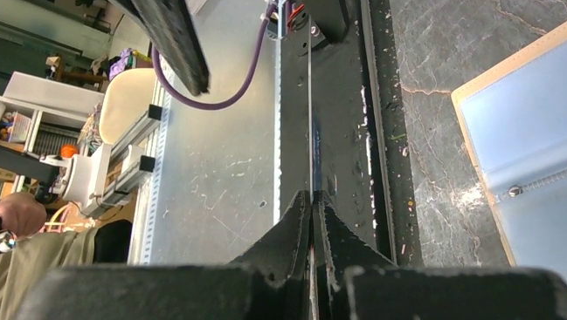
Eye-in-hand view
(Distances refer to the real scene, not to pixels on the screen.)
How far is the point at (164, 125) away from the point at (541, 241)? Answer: 66.1 cm
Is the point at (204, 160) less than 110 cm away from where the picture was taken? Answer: yes
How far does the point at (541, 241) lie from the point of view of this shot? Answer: 18.2 cm
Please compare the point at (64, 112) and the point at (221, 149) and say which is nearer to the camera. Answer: the point at (221, 149)
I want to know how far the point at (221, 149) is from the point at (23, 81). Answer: 348.5 cm
